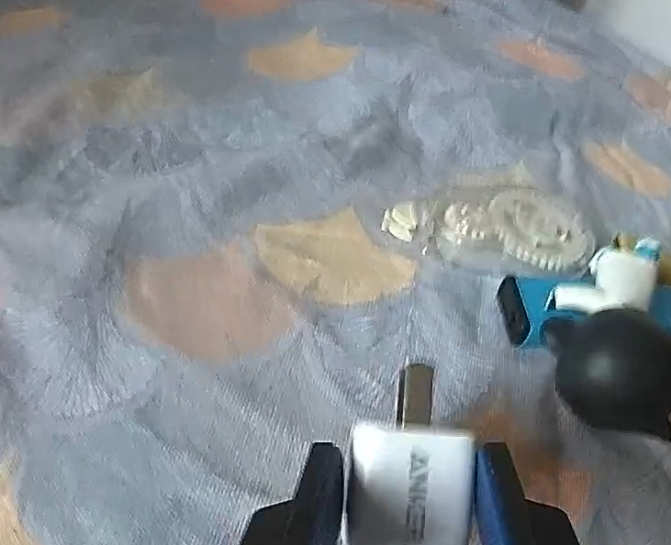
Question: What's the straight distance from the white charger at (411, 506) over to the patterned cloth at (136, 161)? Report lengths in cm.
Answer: About 17.0 cm

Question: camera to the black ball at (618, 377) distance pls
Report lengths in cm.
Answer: About 14.1 cm

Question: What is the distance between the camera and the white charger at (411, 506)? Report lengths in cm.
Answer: About 10.7 cm

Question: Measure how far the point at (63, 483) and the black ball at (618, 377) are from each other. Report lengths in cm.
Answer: About 15.2 cm

